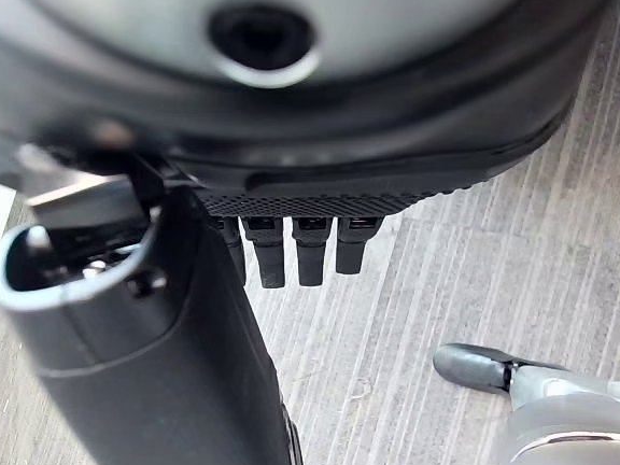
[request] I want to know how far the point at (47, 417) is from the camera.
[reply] Approximately 38 in.
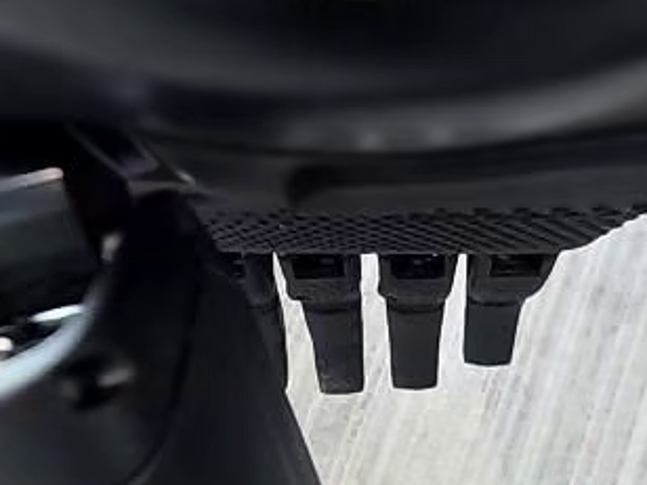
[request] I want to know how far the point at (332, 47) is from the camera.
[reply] Approximately 2 in.
